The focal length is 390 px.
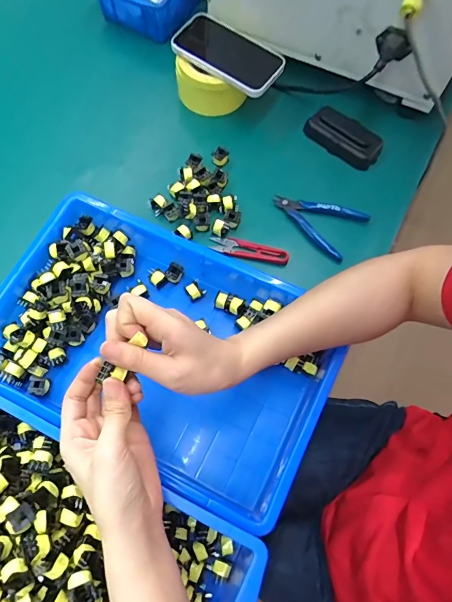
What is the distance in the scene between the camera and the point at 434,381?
64.3 centimetres

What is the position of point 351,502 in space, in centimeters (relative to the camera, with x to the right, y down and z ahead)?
(15.2, 24.7, 46.0)

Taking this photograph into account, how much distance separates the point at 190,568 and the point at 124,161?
0.51 m

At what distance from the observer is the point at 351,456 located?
1.613 feet

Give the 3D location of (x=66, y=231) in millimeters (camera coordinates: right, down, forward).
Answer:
(-189, -81, 463)

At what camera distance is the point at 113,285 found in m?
0.47

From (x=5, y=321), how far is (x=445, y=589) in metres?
0.47

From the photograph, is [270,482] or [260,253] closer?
[270,482]

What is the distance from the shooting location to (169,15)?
1.972 feet

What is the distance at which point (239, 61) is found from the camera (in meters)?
0.59

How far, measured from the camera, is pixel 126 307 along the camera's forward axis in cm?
28.6

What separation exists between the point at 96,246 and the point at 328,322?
29.5 centimetres

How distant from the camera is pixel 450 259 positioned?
36.8cm

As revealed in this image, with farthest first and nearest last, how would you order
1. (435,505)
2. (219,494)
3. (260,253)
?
(260,253)
(219,494)
(435,505)

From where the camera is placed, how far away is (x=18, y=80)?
826 millimetres

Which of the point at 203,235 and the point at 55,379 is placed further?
the point at 203,235

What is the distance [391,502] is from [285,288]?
0.27 m

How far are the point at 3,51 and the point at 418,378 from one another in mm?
997

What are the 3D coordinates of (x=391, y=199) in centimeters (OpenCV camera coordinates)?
(28.3, -17.1, 71.4)

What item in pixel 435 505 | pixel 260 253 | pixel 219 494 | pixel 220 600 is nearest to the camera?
pixel 435 505

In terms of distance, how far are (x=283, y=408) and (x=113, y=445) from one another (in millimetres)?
227

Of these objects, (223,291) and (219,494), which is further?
(223,291)

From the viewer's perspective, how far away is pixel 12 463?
1.130 ft
